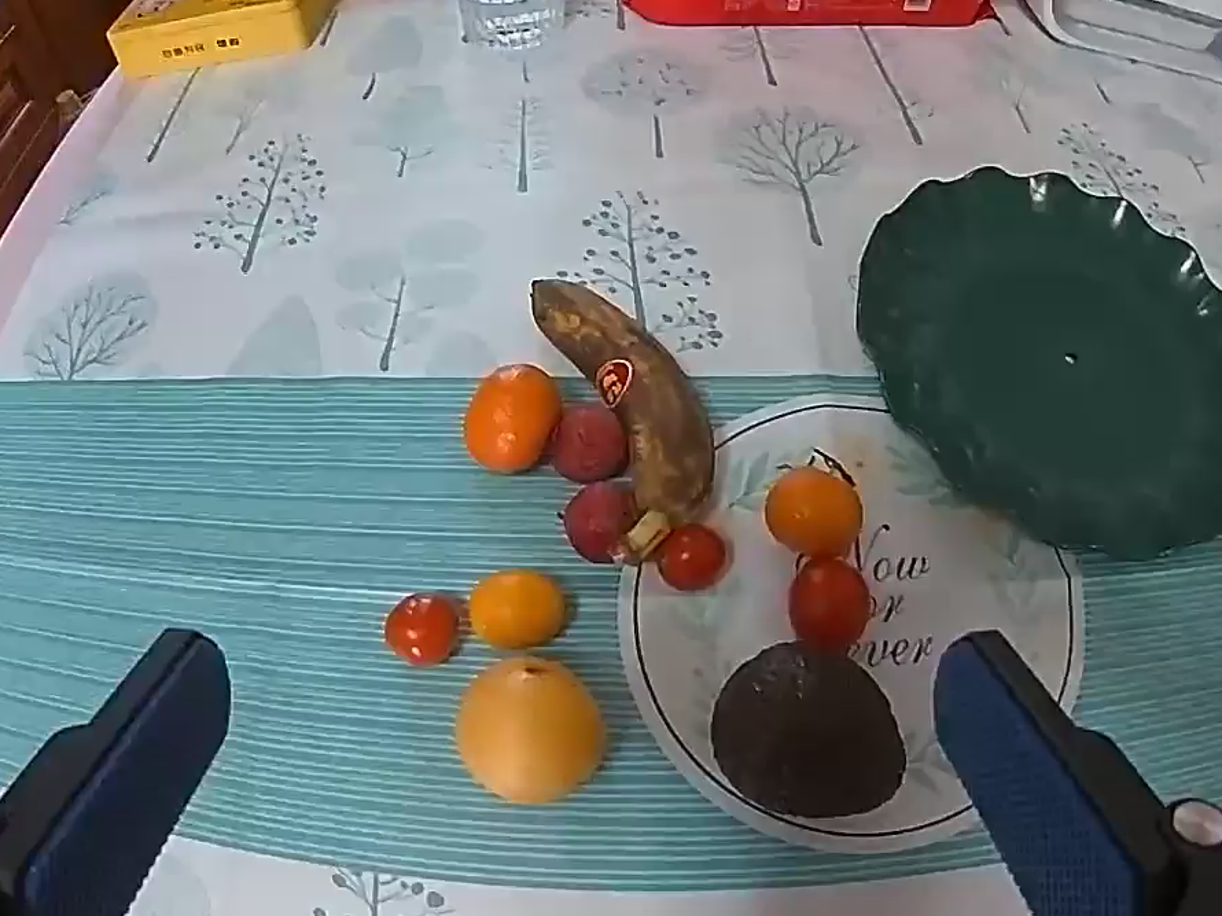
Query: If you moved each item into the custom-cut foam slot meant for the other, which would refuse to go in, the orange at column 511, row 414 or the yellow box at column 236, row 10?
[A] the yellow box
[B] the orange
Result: [A] the yellow box
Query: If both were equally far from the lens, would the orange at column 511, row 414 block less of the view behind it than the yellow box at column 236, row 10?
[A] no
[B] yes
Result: [B] yes
